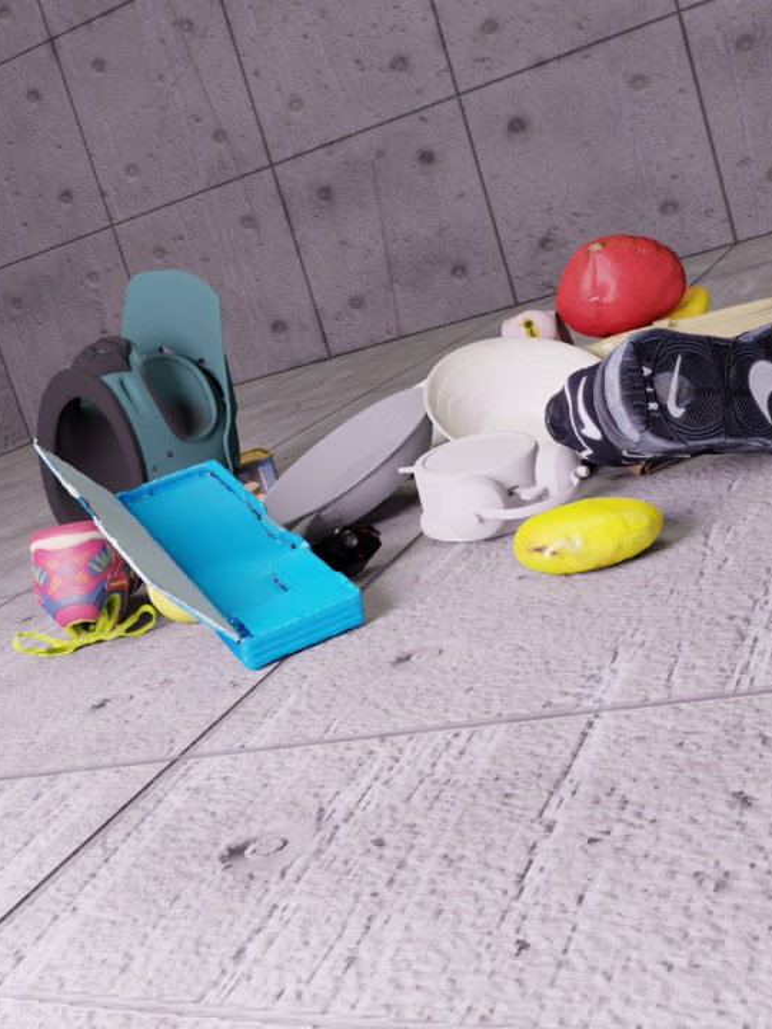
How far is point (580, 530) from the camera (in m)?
0.81
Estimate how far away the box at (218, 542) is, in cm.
92.4
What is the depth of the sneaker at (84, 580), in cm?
108.3
